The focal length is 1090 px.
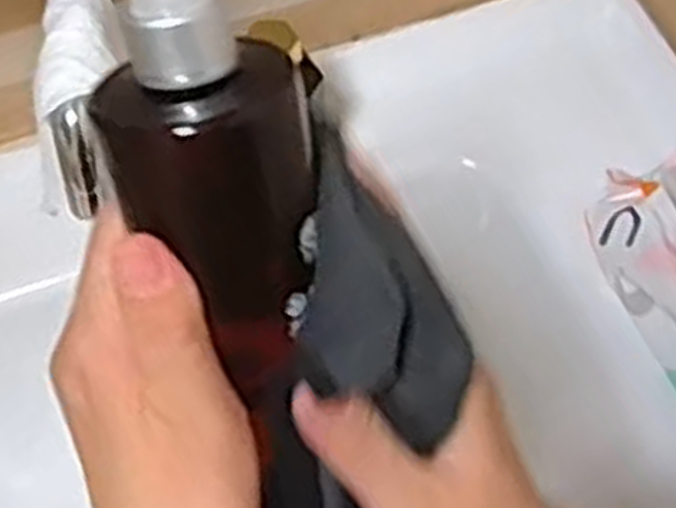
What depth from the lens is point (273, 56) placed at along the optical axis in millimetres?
302

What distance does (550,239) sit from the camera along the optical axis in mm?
770

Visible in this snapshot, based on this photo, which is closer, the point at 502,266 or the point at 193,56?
the point at 193,56

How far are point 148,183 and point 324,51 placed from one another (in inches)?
21.86

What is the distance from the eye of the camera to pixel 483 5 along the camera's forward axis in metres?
0.865

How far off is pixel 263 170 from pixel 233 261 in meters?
0.027

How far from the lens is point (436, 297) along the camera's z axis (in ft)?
1.047

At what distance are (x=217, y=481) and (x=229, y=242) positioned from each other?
6.7cm

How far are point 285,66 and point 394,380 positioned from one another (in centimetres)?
9.3

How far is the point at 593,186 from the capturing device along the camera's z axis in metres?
0.777

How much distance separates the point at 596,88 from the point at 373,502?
22.65 inches

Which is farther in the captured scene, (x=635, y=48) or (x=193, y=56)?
(x=635, y=48)

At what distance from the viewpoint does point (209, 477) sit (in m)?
0.309

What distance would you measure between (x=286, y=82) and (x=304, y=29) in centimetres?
53.6

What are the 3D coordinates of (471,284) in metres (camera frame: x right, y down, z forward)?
(0.098, 0.022, 0.794)

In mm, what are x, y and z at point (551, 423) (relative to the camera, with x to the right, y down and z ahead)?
(152, 120, 770)

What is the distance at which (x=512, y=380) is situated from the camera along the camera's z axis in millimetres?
779

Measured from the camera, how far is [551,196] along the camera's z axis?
778 mm

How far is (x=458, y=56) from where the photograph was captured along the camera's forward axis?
834 millimetres

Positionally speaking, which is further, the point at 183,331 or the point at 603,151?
the point at 603,151

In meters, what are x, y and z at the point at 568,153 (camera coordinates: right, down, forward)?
(0.171, -0.075, 0.795)
